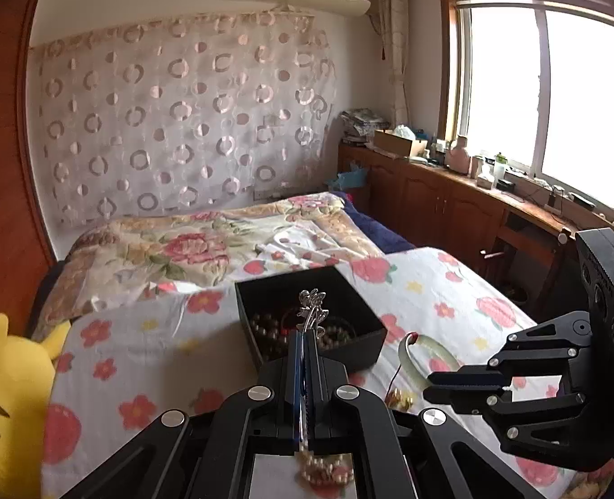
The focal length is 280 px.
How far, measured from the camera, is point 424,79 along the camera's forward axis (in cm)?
173.5

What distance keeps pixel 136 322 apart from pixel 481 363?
0.455 meters

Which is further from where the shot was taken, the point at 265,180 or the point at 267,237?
the point at 265,180

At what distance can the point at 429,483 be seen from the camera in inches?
1.75

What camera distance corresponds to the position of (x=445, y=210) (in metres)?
1.462

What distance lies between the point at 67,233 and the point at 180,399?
7.098ft

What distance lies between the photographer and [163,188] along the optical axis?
1805 millimetres

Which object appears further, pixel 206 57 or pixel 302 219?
pixel 206 57

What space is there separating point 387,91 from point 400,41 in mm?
483

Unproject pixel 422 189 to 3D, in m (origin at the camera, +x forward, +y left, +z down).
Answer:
(1.589, -0.714, -0.381)

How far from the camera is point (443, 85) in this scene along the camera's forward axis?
63.34 inches

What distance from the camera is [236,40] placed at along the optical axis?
152.4 cm

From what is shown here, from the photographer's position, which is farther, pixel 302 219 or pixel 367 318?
pixel 302 219

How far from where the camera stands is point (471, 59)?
1407 mm

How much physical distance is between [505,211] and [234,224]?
1.320m

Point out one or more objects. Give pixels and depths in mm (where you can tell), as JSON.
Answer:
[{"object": "black box", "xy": [366, 339], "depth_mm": 245}, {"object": "silver hair comb", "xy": [312, 312]}, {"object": "yellow plush toy", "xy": [2, 408]}]

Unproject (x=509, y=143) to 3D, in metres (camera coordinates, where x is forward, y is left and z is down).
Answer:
(1.400, -1.364, -0.744)

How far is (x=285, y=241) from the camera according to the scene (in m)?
1.107
